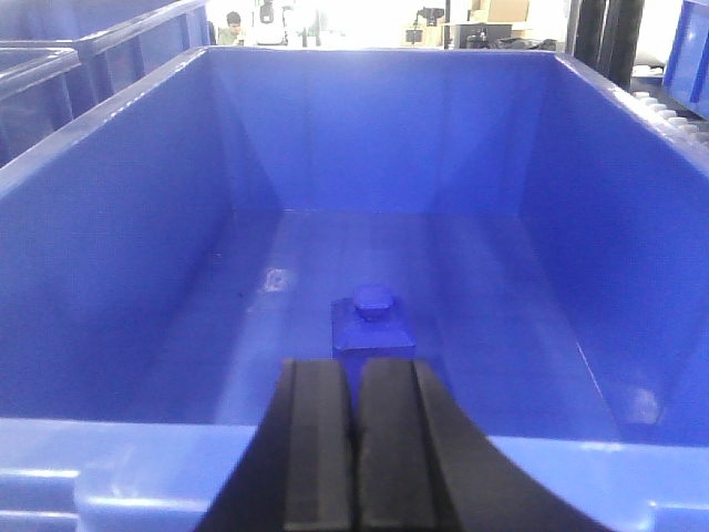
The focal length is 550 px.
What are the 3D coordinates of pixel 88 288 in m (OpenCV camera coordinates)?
(-0.150, 0.024, 0.304)

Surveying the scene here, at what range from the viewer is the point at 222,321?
0.423 meters

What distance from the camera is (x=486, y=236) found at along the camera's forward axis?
53.0cm

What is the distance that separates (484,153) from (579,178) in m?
0.141

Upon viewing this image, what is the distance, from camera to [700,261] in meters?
0.268

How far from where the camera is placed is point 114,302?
33.3 cm

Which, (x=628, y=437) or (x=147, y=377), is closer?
(x=628, y=437)

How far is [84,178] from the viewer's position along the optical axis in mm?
303

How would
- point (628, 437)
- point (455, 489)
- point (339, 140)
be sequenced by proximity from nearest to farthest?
point (455, 489) < point (628, 437) < point (339, 140)

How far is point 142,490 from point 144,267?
0.283 metres

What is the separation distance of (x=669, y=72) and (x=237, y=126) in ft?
2.860

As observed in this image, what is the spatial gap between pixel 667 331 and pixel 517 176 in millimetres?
275

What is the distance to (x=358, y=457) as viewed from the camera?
80 mm

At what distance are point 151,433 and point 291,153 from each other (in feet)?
1.468

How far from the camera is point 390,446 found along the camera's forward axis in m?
0.083

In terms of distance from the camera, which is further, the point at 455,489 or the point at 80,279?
the point at 80,279

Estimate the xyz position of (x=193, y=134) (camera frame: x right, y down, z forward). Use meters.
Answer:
(-0.141, -0.096, 0.471)

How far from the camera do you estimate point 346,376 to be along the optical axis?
0.335 feet

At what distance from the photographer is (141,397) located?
1.166 ft

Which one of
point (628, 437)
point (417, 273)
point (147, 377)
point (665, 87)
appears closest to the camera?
point (628, 437)

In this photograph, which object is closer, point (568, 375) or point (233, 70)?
point (568, 375)

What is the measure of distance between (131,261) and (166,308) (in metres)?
0.066

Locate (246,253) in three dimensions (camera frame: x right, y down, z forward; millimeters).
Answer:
(-102, 7, 506)
